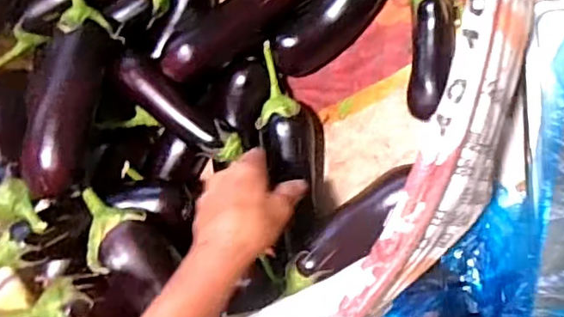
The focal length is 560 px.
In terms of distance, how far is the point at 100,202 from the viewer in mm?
574

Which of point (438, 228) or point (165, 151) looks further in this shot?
point (165, 151)

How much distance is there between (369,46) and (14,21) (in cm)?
37.9

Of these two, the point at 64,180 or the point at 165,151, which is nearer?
the point at 64,180

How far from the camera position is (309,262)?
1.831 feet

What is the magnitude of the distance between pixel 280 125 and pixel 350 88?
0.323 ft

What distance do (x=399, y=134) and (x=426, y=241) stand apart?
0.776 feet

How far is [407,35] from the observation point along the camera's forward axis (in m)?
0.608

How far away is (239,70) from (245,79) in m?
0.013

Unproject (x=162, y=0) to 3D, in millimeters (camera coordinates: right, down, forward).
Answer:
(-127, -175, 634)

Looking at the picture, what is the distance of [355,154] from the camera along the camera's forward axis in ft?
2.046

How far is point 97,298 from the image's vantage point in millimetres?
587

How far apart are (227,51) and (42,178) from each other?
20.2 centimetres

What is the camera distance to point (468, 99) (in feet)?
1.210

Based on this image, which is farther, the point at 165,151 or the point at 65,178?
the point at 165,151

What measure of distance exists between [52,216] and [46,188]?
0.150ft

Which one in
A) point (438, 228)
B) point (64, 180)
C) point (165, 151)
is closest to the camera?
point (438, 228)

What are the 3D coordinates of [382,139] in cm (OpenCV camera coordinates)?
(11.3, -2.1, 61.8)

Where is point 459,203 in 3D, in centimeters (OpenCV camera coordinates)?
(13.0, 3.3, 40.2)

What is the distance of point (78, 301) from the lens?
0.583 meters

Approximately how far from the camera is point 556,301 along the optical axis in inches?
11.67

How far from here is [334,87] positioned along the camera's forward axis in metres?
0.638

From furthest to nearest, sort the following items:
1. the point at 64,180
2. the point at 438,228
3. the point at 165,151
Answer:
the point at 165,151
the point at 64,180
the point at 438,228
